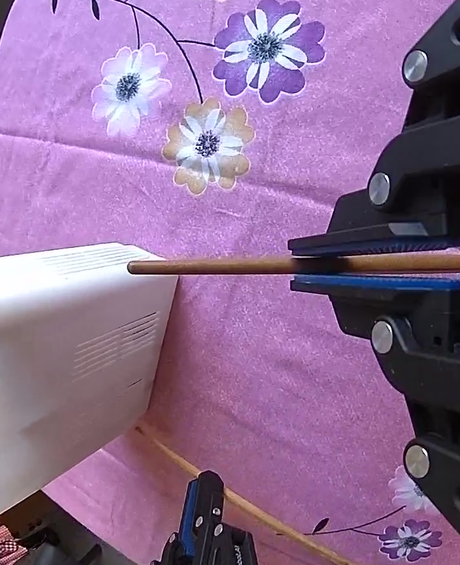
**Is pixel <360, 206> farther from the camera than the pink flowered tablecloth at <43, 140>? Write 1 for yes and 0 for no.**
0

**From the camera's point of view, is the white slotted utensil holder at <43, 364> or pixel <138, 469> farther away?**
Pixel <138, 469>

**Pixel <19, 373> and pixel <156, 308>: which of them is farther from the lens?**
Pixel <156, 308>

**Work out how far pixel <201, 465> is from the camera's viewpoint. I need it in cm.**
29.0 centimeters

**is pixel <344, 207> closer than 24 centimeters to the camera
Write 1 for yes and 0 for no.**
1

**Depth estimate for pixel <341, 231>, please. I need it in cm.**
9.7 centimeters

